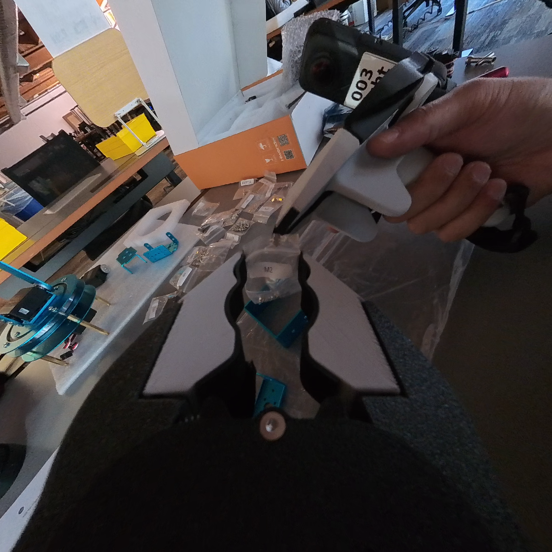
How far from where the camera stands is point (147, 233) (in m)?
0.460

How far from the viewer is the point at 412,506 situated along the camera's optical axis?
0.134ft

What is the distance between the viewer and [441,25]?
8.460 ft

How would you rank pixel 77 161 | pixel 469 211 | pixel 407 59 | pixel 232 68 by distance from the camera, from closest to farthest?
1. pixel 407 59
2. pixel 469 211
3. pixel 232 68
4. pixel 77 161

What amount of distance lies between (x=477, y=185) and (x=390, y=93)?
7.9cm

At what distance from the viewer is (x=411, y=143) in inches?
5.18

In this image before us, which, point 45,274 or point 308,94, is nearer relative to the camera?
point 308,94

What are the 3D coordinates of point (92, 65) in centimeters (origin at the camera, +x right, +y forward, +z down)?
(-71.6, 90.1, -81.9)

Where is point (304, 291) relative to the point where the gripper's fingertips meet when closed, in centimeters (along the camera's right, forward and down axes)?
(1.3, -4.6, 2.2)

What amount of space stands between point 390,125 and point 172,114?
16.54 inches

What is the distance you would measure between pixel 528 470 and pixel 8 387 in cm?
62.5

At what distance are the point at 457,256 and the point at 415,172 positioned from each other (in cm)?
9.7

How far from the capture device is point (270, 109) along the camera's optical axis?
47.6 cm

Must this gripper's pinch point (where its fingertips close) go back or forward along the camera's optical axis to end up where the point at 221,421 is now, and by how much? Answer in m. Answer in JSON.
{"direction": "back", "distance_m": 0.100}

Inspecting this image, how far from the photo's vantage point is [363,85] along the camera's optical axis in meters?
0.189

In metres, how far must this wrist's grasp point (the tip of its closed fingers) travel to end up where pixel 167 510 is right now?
0.127

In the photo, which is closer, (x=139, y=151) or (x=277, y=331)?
(x=277, y=331)

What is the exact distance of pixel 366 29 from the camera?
3271mm

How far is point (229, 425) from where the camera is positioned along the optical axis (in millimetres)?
52

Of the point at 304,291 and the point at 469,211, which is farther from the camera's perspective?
the point at 469,211

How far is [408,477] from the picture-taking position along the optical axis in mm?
44

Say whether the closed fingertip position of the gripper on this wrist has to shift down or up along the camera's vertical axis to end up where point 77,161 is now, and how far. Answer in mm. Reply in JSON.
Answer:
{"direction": "up", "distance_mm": 744}

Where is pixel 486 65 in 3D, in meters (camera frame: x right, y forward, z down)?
(0.330, 0.364, -0.332)

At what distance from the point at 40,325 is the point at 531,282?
0.493 meters

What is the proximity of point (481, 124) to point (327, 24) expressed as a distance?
13.2 centimetres

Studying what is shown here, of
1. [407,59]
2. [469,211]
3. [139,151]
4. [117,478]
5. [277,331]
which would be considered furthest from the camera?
[139,151]

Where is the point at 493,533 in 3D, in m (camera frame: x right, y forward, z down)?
(0.038, 0.041, 0.045)
